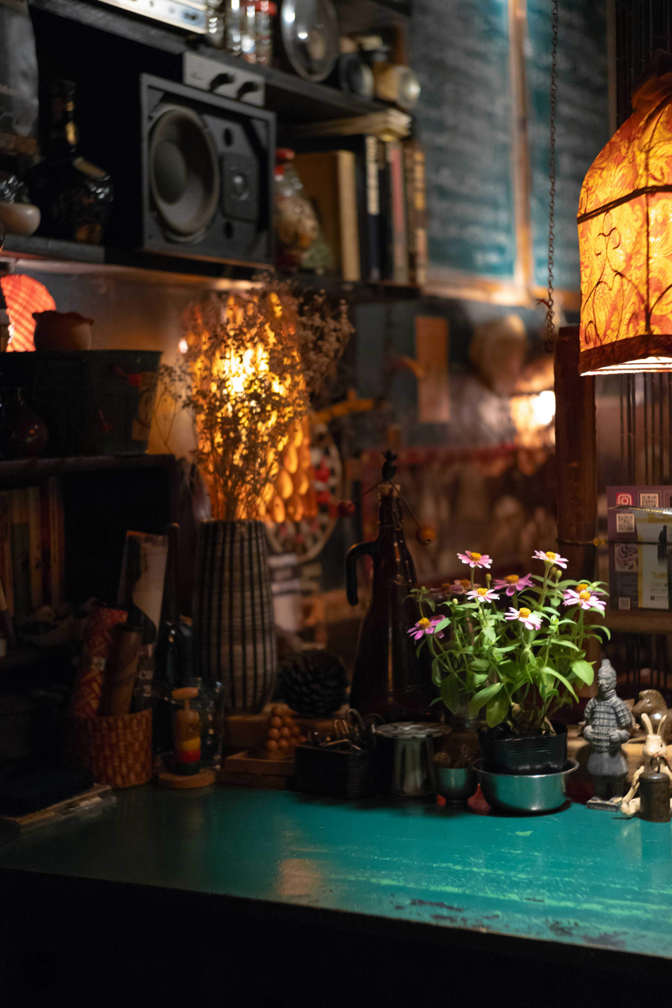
1. The small ceramic figurine at (608, 736) is less than 4 m from camera, true? Yes or no?
yes
2. depth of the bottle of liquor at (390, 621)
Give it in meters. Just the number.
2.0
3. How far away does the dried flower arrangement at (252, 384) sit from the point where this was shot, in meters? Just the number.
2.1
4. does the striped ceramic vase at (235, 612) sit further than 5 m away from the lens
Yes or no?
no
5. How far from the bottle of liquor at (390, 621) is the striped ceramic vase at (235, 612), in meters? Just the number.
0.2
6. Compute the depth of the spot at (112, 639) in camera coordinates. Give it in meters. Just the number.
2.0
7. depth of the spot at (257, 777)
Give it in meters. Just the number.
2.0
8. How far back from the lens is the spot at (164, 499), in meters? Just the number.
2.2
